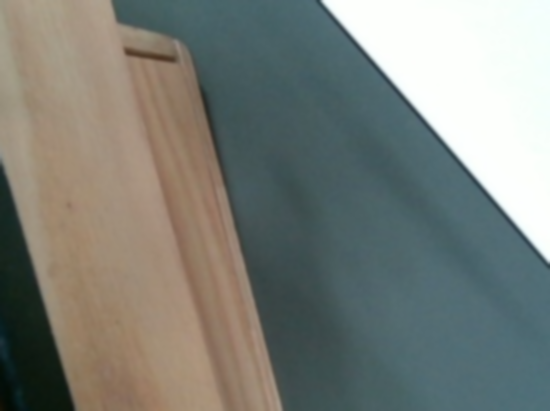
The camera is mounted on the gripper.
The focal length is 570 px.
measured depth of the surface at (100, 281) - 188 mm
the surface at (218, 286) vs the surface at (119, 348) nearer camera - The surface at (119, 348)
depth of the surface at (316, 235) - 376 mm
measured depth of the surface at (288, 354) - 397 mm
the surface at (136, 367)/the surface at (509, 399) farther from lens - The surface at (509, 399)
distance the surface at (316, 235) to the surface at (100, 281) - 207 mm
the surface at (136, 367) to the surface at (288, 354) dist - 222 mm
